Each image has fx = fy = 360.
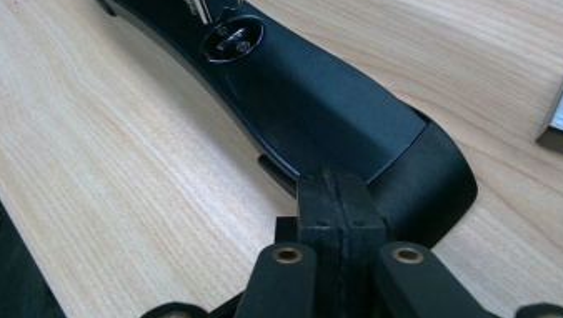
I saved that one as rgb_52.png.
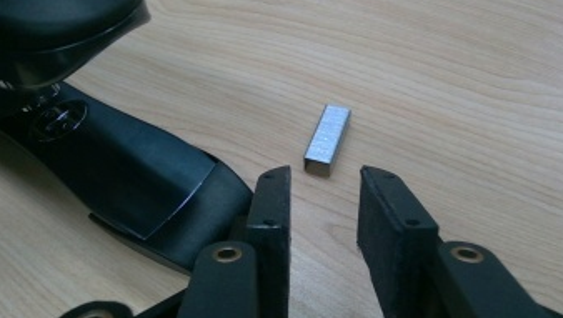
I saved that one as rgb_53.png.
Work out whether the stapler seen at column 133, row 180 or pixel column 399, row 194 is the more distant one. the stapler seen at column 133, row 180
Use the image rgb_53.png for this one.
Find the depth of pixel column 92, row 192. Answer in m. about 0.154 metres
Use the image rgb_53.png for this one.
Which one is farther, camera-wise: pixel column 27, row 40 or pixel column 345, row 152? pixel column 345, row 152
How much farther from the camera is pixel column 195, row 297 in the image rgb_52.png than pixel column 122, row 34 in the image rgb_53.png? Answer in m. 0.037 metres
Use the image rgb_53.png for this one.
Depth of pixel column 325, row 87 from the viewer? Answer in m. about 0.201 metres
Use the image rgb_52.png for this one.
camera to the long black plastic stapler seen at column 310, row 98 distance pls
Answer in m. about 0.132 metres
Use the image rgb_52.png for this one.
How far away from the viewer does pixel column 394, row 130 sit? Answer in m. about 0.118 metres
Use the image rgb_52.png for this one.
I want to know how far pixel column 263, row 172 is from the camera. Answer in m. about 0.136 metres
